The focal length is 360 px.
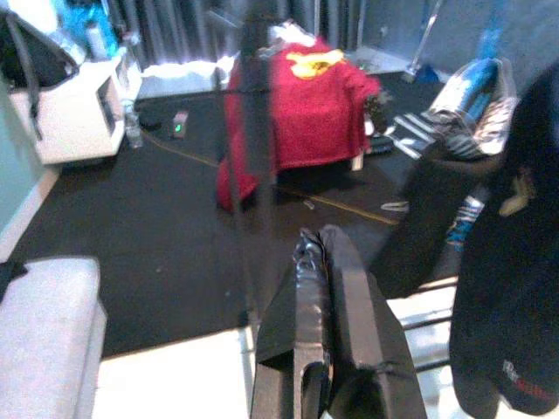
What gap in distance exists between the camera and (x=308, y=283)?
76 mm

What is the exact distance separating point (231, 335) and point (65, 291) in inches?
17.29

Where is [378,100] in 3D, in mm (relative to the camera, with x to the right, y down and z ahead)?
(358, -401, 1321)

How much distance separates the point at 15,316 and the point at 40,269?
0.452 ft

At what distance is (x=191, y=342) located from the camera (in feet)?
3.159

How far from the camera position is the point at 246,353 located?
935 mm

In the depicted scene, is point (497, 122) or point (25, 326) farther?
point (25, 326)

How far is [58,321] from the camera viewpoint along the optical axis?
643 mm

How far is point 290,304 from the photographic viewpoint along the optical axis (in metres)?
0.072

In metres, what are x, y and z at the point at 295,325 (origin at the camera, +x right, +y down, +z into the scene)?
(0.002, 0.022, 0.067)

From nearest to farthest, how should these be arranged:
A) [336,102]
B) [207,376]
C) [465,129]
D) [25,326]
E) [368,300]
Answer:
[368,300] → [465,129] → [25,326] → [207,376] → [336,102]

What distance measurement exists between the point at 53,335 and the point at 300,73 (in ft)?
4.045

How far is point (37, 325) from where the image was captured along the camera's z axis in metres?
0.626

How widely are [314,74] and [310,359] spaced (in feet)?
4.905

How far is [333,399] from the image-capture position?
0.211 ft

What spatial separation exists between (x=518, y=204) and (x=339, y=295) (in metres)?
0.498

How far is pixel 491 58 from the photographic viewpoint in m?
0.496

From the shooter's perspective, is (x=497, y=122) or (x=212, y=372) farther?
(x=212, y=372)

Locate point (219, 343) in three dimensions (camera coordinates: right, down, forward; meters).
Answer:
(-0.173, 0.372, 0.963)

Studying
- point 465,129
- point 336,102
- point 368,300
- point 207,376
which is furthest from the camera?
point 336,102

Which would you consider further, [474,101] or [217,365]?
[217,365]

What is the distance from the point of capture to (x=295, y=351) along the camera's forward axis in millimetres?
62

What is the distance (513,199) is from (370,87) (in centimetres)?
100.6
